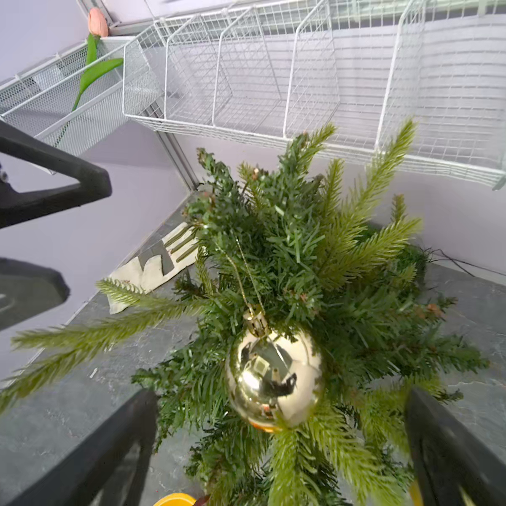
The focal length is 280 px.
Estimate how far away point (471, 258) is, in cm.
50.0
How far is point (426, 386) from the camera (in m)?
0.193
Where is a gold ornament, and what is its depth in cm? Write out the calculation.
Position in the image: (274, 364)
Edges: (229, 356), (319, 393)
Apparent size = √((319 − 229)² + (393 − 356)²) = 97 px
Actual size ≈ 5.0 cm
Distance = focal length × actual size / apparent size = 280 × 5.0 / 97 = 14.4 cm
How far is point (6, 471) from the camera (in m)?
0.486
